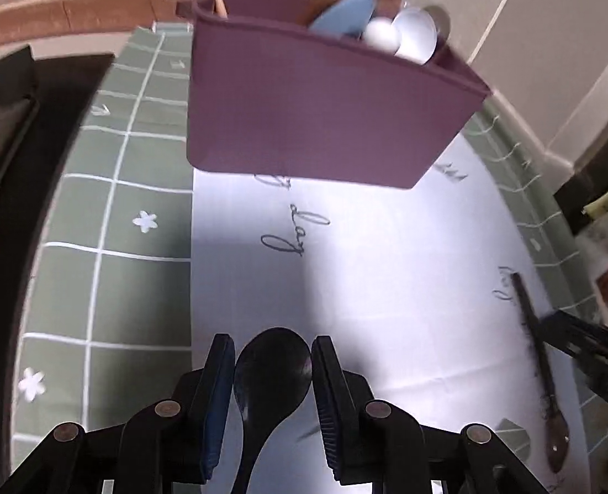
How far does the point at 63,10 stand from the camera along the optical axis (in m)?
0.241

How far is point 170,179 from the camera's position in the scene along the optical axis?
0.194 m

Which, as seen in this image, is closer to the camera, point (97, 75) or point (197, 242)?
point (197, 242)

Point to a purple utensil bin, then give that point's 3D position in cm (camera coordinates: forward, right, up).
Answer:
(325, 103), at (17.6, 1.3, 7.9)

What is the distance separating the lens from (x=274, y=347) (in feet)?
0.410

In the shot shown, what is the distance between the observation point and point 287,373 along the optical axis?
0.120m

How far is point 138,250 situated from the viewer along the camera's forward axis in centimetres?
16.1

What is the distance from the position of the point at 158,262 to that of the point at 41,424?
101 mm

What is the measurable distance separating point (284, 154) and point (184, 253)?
0.287 ft

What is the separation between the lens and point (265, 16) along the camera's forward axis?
0.185 metres

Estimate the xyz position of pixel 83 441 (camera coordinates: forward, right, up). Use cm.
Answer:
(5.5, -4.8, -4.4)

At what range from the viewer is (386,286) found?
200 millimetres

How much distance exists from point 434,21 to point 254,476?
309 millimetres

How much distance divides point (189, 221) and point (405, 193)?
16.5 centimetres

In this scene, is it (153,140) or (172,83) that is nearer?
(153,140)

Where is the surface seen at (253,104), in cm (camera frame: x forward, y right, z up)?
(16.9, -2.6, 7.6)

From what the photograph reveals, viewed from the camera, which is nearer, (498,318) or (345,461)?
(345,461)

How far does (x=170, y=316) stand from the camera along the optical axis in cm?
14.9

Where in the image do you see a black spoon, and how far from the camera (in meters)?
(270,379), 0.118 meters
